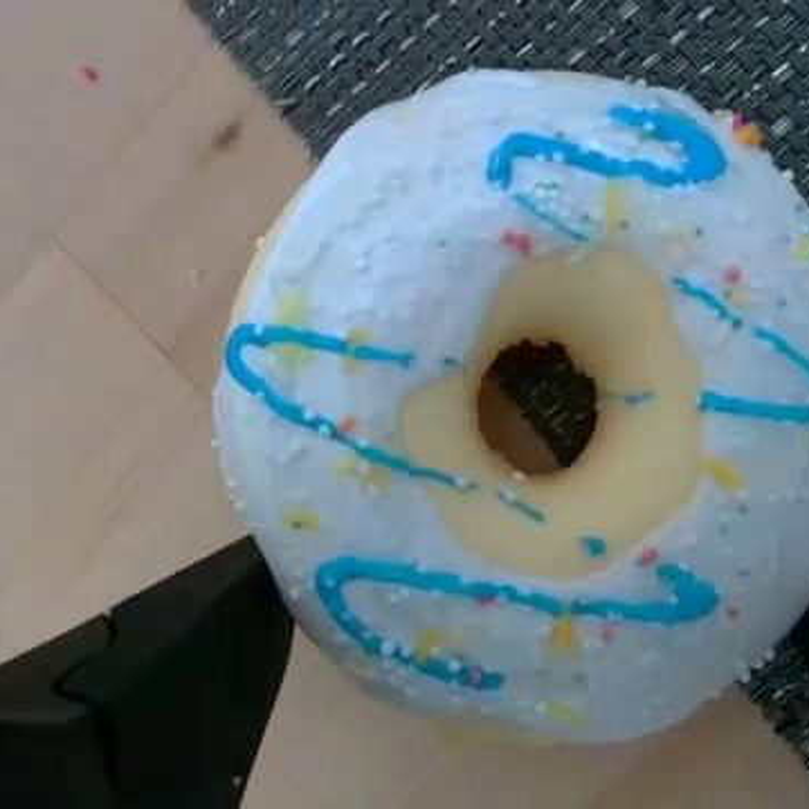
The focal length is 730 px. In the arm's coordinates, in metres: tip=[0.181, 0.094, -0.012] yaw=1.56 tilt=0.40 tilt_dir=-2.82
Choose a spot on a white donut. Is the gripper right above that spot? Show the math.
White donut: pixel (556, 405)
Spot straight below the gripper: (536, 539)
Error right in the picture ≈ 0.003 m
Error up in the picture ≈ 0.020 m
Picture right, in the arm's axes = (cos(yaw), sin(yaw)) = (cos(1.56), sin(1.56)) = (0.011, 1.000)
Picture up, in the arm's axes = (-sin(yaw), cos(yaw)) = (-1.000, 0.011)
Move = error right * picture right + error up * picture up = 0.003 * (0.011, 1.000) + 0.020 * (-1.000, 0.011) = (-0.020, 0.003) m
New position = tip + move = (0.181, 0.094) + (-0.020, 0.003) = (0.161, 0.097) m
Distance to move = sqrt((-0.020)^2 + 0.003^2) = 0.02022 m
Lined up (within 0.02 m)? 0.02022 >= 0.02, so no
